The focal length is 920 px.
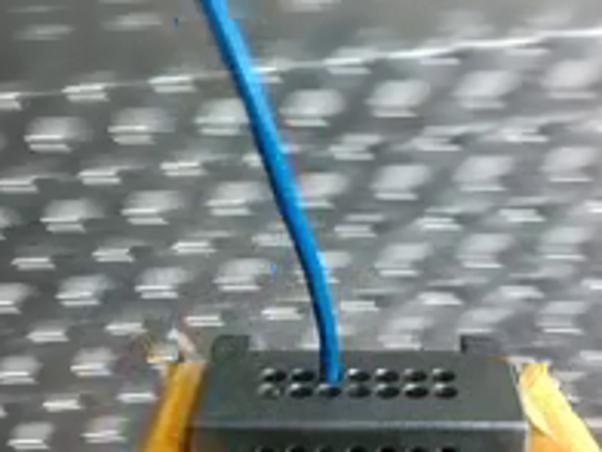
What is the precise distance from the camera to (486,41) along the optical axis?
20.6 cm

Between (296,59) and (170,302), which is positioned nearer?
(296,59)

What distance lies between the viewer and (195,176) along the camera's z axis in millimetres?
221

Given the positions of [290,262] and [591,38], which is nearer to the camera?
[591,38]

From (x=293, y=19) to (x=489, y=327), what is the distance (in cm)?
8.9

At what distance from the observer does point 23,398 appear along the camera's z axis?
0.799ft

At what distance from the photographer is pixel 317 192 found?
220 millimetres

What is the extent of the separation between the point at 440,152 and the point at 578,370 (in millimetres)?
68

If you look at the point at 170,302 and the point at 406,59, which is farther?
the point at 170,302

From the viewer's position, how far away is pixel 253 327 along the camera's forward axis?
0.233 metres

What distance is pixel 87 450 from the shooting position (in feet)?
0.813

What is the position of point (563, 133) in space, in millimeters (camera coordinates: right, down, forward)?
(61, -21, 212)

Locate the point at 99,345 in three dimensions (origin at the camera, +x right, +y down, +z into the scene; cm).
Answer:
(-5.1, 3.1, 23.7)

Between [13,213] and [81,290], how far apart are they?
24 mm

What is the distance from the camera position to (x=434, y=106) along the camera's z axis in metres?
0.212

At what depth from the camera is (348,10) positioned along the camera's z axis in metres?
0.206

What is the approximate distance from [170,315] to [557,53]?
0.368 feet

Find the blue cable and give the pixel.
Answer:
(247, 103)
